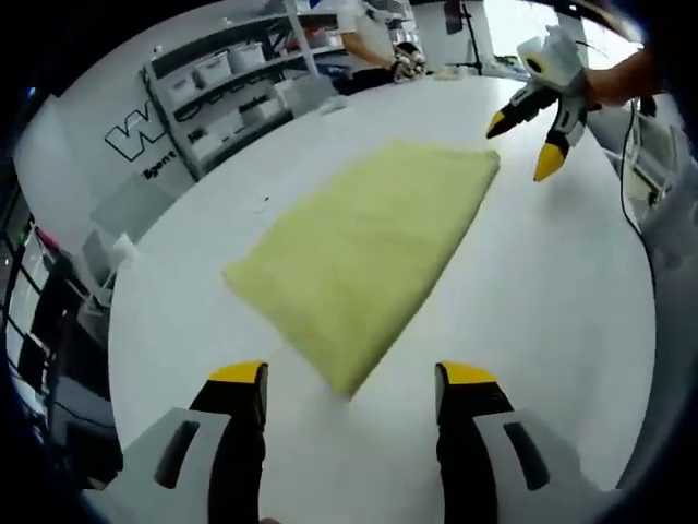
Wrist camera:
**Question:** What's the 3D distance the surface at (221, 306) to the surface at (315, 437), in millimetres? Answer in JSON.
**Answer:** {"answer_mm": 182}

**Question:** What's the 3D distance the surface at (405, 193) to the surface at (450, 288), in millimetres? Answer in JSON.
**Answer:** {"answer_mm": 144}

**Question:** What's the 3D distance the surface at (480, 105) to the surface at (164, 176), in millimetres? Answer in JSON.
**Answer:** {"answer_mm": 2550}

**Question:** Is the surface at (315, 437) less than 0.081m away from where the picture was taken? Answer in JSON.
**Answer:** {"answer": false}

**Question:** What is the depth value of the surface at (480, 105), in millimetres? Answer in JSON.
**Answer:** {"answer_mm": 518}

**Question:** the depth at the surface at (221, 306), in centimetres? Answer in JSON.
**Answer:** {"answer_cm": 23.7}

